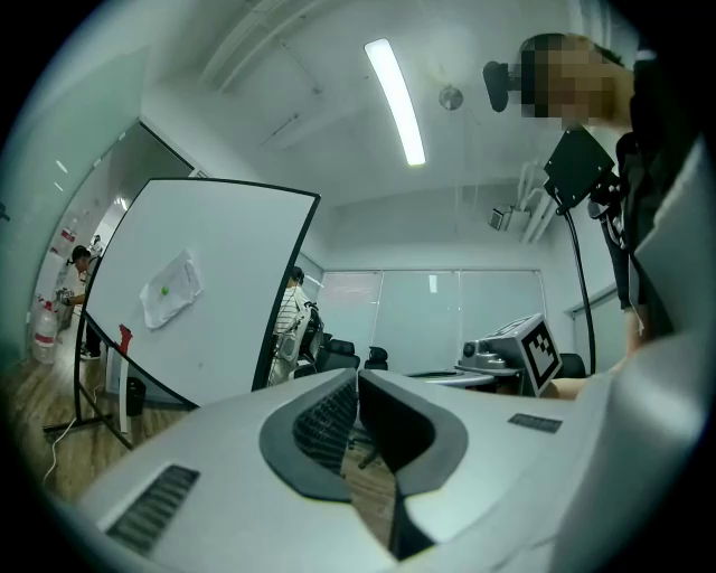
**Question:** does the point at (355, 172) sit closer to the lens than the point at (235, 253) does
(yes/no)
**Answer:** No

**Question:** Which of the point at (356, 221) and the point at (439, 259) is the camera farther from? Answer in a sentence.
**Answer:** The point at (356, 221) is the farther one.

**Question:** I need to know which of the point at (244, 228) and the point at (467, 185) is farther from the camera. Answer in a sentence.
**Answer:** I think the point at (467, 185).

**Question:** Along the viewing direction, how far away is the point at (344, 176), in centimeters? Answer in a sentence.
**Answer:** The point at (344, 176) sits about 253 cm away.

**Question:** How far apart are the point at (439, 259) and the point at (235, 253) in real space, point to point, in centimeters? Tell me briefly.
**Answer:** About 237 cm apart.

